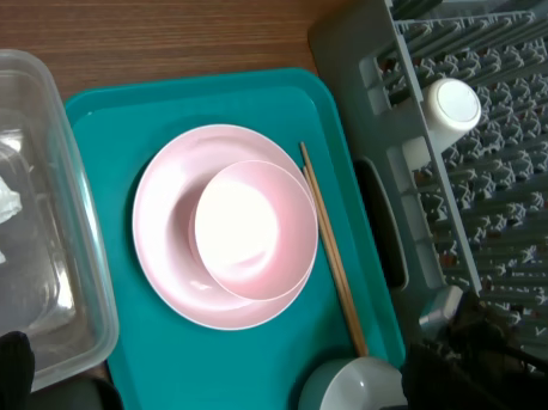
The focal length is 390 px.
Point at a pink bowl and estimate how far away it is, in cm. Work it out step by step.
Location: (255, 213)
Opposite edges: (256, 160), (256, 299)
Size in pixels = 299 - 160 = 139 px
Real size ~ 12.2 cm
Depth = focal length * real size / size in pixels = 390 * 12.2 / 139 = 34.2 cm
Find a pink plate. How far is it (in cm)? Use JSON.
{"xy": [217, 145], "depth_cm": 36.5}
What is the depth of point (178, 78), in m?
0.379
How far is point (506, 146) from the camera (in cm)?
55.3
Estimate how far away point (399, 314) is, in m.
0.443
